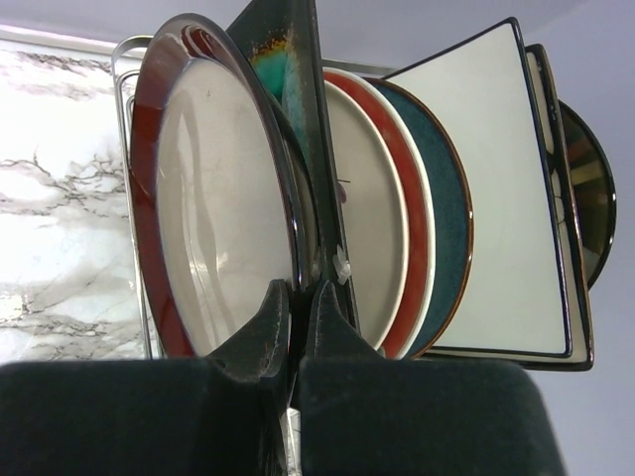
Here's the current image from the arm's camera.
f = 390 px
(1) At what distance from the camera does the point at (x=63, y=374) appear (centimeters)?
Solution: 3.4
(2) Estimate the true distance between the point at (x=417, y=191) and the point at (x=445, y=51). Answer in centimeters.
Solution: 14.5
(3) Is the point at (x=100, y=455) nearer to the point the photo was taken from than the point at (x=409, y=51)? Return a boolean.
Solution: true
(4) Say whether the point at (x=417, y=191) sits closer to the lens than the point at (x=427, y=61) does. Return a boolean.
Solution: true
